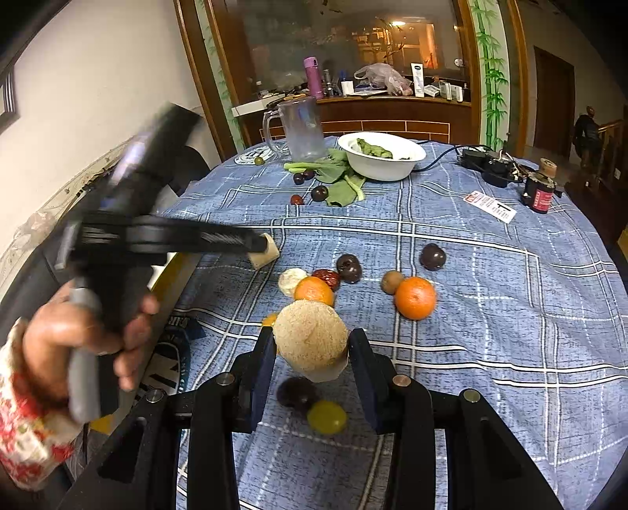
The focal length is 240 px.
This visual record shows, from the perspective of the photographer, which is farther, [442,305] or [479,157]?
[479,157]

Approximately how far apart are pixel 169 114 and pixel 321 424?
8.60 inches

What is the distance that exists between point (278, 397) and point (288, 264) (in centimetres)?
14.9

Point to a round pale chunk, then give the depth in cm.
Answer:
[310,341], 10.4 cm

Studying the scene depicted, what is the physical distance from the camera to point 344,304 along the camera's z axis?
21.8 centimetres

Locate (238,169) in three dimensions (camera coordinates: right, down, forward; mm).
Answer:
(-177, -251, 541)

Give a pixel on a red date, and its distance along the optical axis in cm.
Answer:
(328, 277), 22.3 cm

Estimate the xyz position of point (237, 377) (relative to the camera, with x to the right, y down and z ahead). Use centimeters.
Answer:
(-2.6, 3.8, 7.8)

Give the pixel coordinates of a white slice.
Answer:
(291,279)

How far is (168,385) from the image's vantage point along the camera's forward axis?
182mm

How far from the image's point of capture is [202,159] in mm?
1255

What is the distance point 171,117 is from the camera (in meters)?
0.11

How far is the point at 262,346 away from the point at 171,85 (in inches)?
71.94

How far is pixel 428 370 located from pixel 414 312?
0.161ft

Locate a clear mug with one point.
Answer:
(302,129)

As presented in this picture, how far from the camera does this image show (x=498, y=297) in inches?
7.01

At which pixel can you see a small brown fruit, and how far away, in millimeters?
[391,281], 207 millimeters

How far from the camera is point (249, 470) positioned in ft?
0.41

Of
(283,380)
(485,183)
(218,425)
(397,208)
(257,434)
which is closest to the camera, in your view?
(218,425)

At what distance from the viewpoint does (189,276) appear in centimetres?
28.3

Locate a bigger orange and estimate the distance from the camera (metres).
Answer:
[415,297], 0.178 metres

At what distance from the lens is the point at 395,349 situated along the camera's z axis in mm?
176
